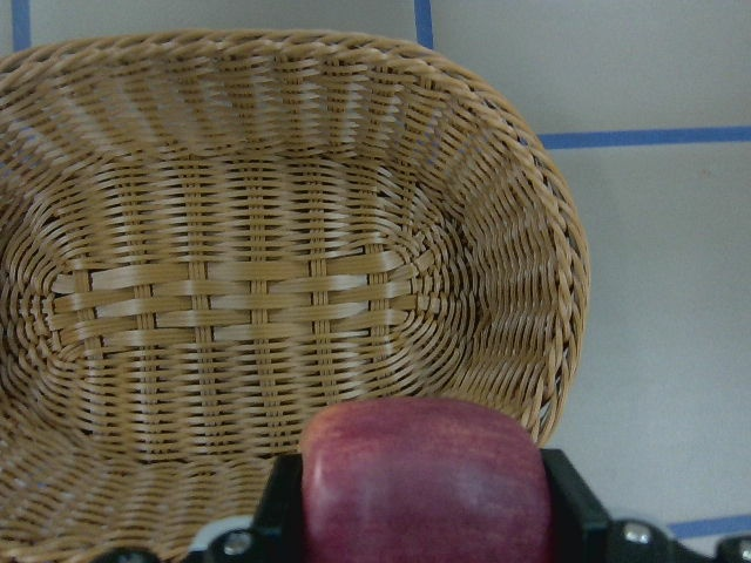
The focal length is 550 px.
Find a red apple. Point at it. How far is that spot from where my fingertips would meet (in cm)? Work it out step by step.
Where the fingertips would meet: pixel (418, 477), depth ~ 16.0 cm
Red apple: pixel (413, 480), depth ~ 12.9 cm
Ahead = object depth - fingertip depth = 12.9 - 16.0 = -3.1 cm
Right of the fingertips ~ -0.3 cm
Down from the fingertips ~ -1.1 cm
Distance = sqrt(ahead**2 + right**2 + down**2) = sqrt((-3.1)**2 + (-0.3)**2 + (-1.1)**2) = 3.3 cm
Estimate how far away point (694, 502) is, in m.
0.33
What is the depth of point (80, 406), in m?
0.29
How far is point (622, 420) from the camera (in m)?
0.33
